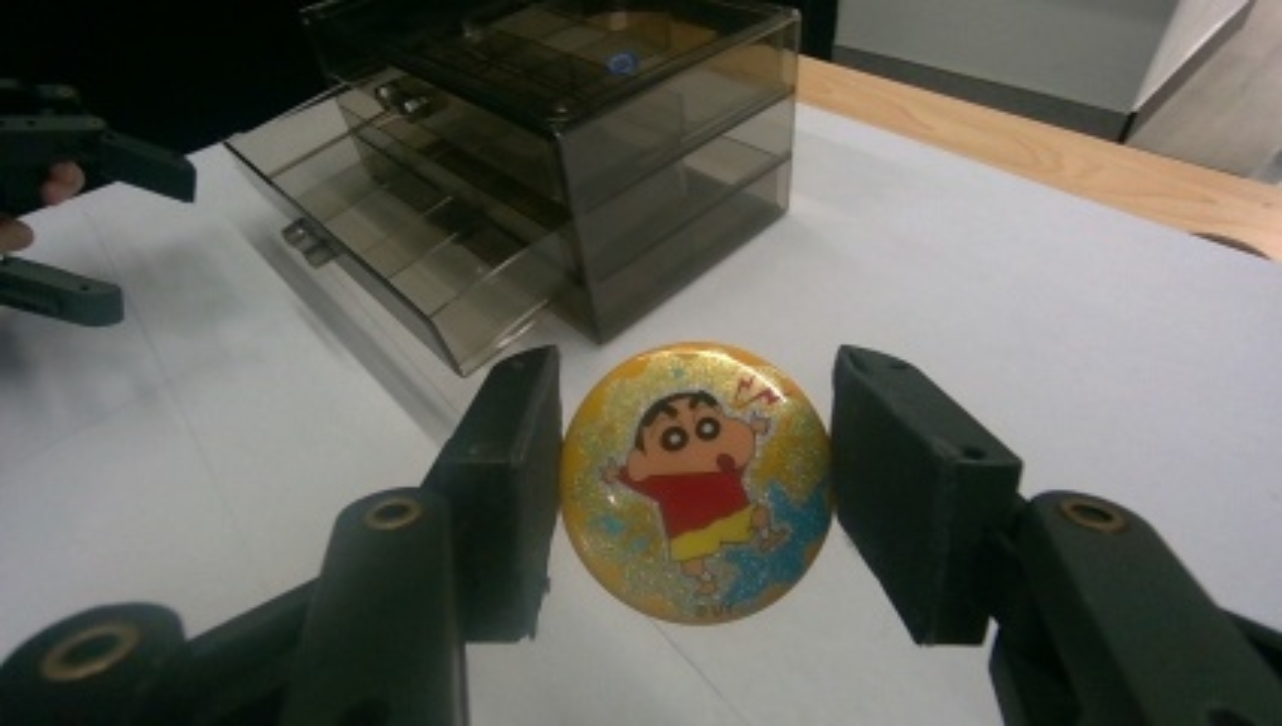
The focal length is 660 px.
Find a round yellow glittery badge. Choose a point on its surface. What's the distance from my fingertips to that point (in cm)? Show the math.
Where the fingertips would meet: pixel (691, 400), depth ≈ 11.2 cm
Round yellow glittery badge: pixel (696, 503), depth ≈ 8.9 cm
Ahead = object depth − fingertip depth = 8.9 − 11.2 = -2.3 cm
Right of the fingertips ≈ -0.1 cm
Down from the fingertips ≈ 1.2 cm
Total distance = √(ahead² + right² + down²) = √((-2.3)² + (-0.1)² + 1.2²) = 2.6 cm
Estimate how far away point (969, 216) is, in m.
0.324
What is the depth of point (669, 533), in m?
0.089
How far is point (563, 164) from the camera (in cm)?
22.5
